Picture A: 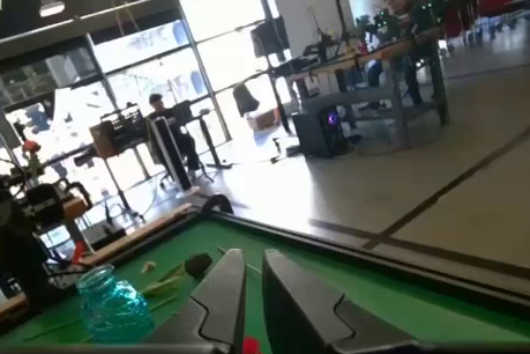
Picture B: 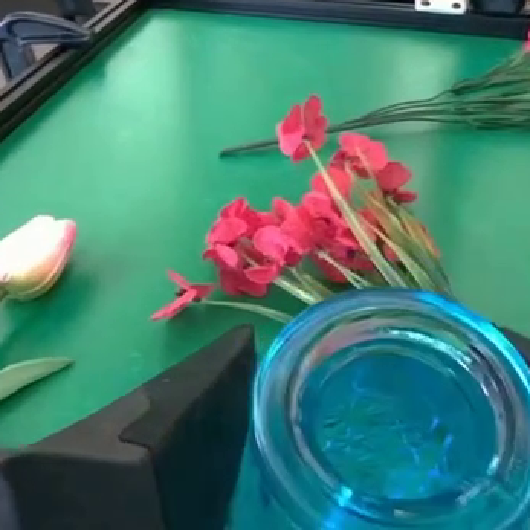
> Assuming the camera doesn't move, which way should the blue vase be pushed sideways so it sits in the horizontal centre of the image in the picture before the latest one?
right
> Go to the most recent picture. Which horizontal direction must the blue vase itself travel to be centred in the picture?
left
